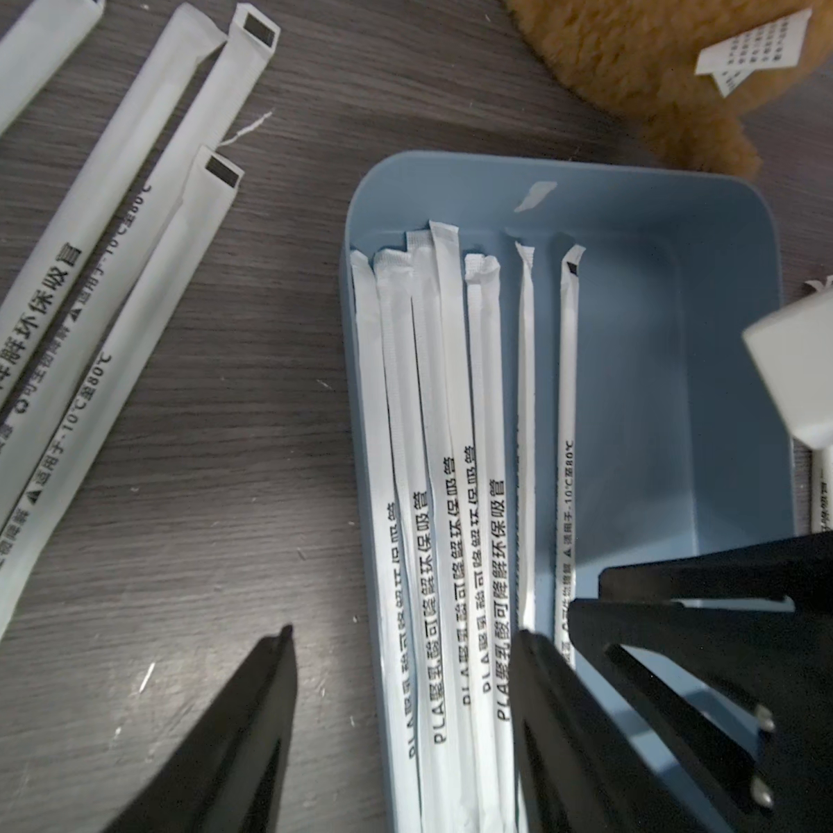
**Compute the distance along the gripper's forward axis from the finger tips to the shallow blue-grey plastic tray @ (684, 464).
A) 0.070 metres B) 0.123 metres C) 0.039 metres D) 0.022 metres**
B

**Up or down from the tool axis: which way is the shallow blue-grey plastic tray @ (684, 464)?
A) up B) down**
B

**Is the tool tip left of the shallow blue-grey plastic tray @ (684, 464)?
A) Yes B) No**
A

